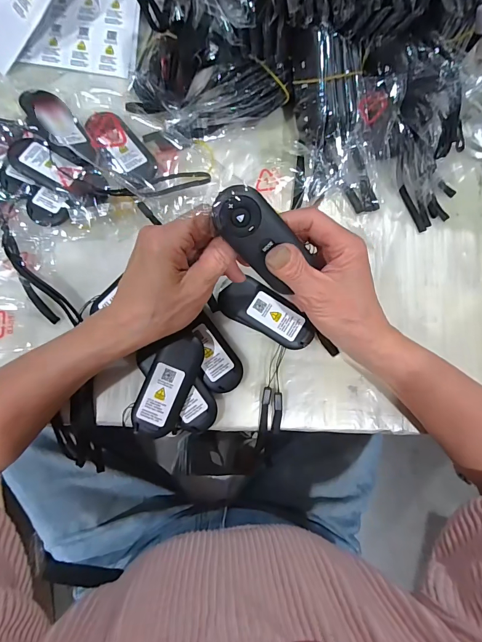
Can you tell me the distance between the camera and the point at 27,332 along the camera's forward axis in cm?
32.2

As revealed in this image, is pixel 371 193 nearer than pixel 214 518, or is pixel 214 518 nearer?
pixel 371 193

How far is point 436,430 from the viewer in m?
0.291

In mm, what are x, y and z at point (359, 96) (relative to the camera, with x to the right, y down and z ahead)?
(117, -222, 344)

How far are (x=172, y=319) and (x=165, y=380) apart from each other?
76 millimetres

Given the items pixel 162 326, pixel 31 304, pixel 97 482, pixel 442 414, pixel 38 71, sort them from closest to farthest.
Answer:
pixel 162 326
pixel 442 414
pixel 31 304
pixel 38 71
pixel 97 482

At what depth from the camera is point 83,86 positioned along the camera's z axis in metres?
0.365

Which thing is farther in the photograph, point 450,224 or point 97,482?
point 97,482

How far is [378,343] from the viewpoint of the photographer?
10.16 inches

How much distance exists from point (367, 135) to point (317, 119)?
5.4cm

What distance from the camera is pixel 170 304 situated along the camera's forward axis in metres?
0.241

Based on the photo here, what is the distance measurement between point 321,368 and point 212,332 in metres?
0.110

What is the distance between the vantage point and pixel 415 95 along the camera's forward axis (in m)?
0.323

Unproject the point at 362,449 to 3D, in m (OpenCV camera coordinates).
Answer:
(0.177, 0.186, 0.502)

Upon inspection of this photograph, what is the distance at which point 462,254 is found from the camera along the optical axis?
36.8 cm

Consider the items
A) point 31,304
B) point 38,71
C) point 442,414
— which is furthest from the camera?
point 38,71

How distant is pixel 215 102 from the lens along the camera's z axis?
353 millimetres

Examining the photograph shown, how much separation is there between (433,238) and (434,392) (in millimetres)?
181

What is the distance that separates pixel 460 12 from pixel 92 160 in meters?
0.367

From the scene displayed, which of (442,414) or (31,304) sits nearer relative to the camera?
(442,414)

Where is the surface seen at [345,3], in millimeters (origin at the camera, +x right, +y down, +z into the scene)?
(86, -263, 288)

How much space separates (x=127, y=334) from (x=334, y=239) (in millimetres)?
163

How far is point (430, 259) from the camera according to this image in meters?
0.362
